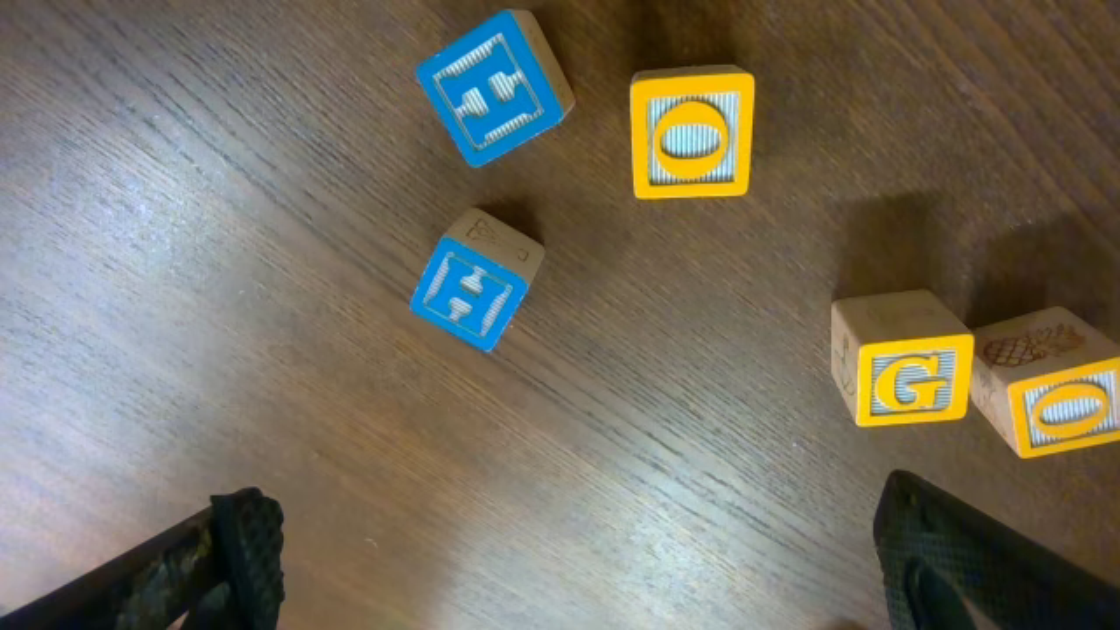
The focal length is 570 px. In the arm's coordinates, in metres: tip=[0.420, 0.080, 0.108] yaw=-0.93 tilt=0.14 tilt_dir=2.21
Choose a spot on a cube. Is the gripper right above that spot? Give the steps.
Cube: pixel (1047, 361)
Spot straight below the gripper: (607, 268)
Error right in the picture ≈ 0.131 m
Error up in the picture ≈ -0.010 m
Picture right, in the arm's axes = (cos(yaw), sin(yaw)) = (cos(-0.93), sin(-0.93)) = (0.598, -0.802)
Picture up, in the arm's axes = (-sin(yaw), cos(yaw)) = (0.802, 0.598)
Move = error right × picture right + error up × picture up = 0.131 × (0.598, -0.802) + (-0.010) × (0.802, 0.598) = (0.070, -0.111) m
Goal = tip + move = (0.420, 0.080) + (0.070, -0.111) = (0.490, -0.031) m
Distance to move = √(0.070² + (-0.111)²) = 0.131 m
Lined up (within 0.02 m)? 0.131 ≥ 0.02, so no
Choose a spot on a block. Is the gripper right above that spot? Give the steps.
Block: pixel (900, 338)
Spot straight below the gripper: (607, 268)
Error right in the picture ≈ 0.087 m
Error up in the picture ≈ -0.004 m
Picture right, in the arm's axes = (cos(yaw), sin(yaw)) = (cos(-0.93), sin(-0.93)) = (0.598, -0.802)
Picture up, in the arm's axes = (-sin(yaw), cos(yaw)) = (0.802, 0.598)
Move = error right × picture right + error up × picture up = 0.087 × (0.598, -0.802) + (-0.004) × (0.802, 0.598) = (0.049, -0.072) m
Goal = tip + move = (0.420, 0.080) + (0.049, -0.072) = (0.469, 0.008) m
Distance to move = √(0.049² + (-0.072)²) = 0.087 m
Lined up (within 0.02 m)? 0.087 ≥ 0.02, so no
